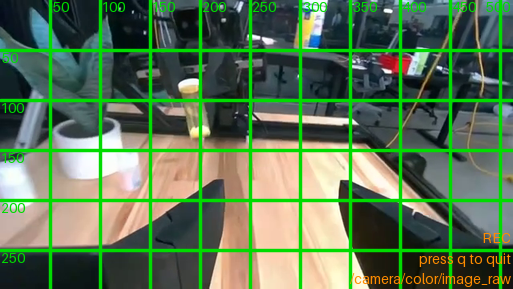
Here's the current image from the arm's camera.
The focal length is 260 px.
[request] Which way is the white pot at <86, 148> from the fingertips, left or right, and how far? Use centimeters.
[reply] Left 28.3 centimetres
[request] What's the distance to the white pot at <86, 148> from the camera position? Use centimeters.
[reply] 39.9 centimetres
